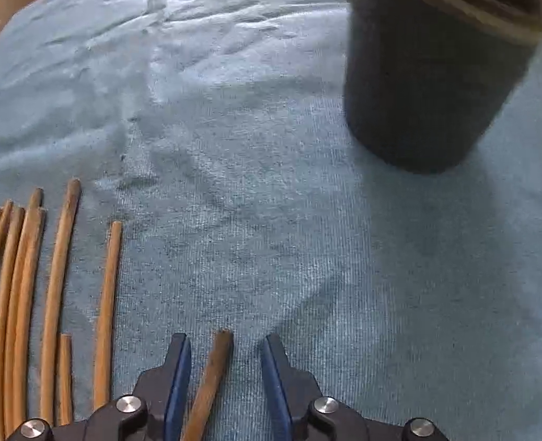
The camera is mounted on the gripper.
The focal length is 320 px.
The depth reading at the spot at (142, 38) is 20.5 centimeters.
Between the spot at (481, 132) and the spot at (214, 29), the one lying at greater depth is the spot at (214, 29).
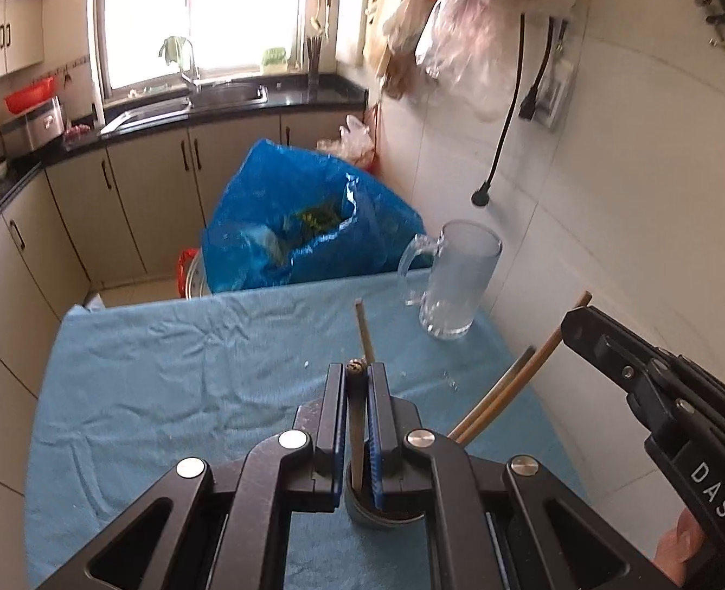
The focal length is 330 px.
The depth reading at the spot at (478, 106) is 47.9 centimeters.
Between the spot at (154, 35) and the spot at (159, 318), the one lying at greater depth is the spot at (154, 35).
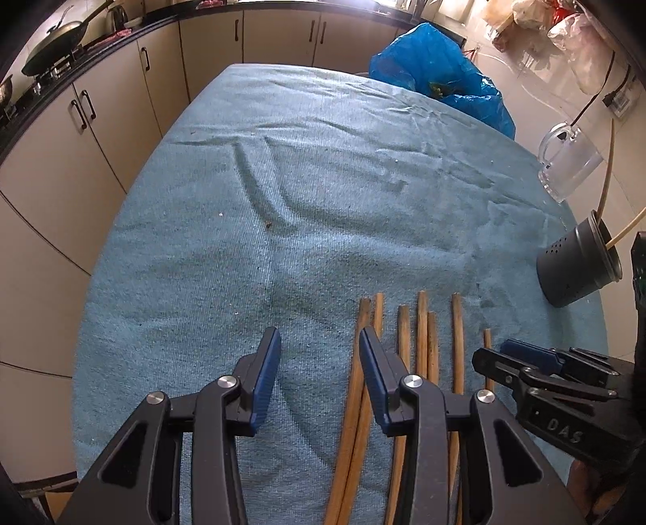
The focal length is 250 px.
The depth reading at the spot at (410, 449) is 4.9 centimeters.
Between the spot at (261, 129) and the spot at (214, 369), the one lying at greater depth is the spot at (261, 129).
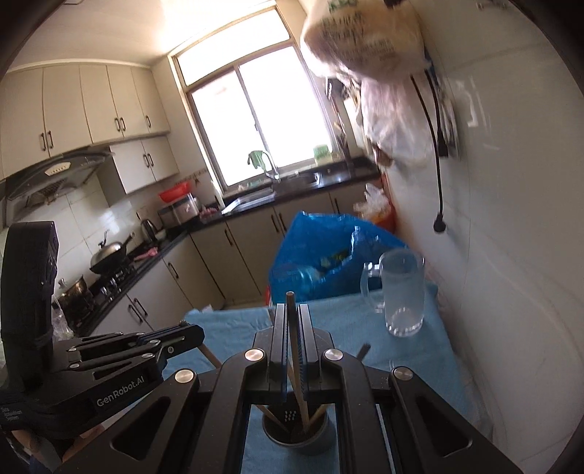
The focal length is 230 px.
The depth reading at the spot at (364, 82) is 39.4 centimeters.
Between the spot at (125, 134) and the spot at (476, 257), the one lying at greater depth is the spot at (125, 134).
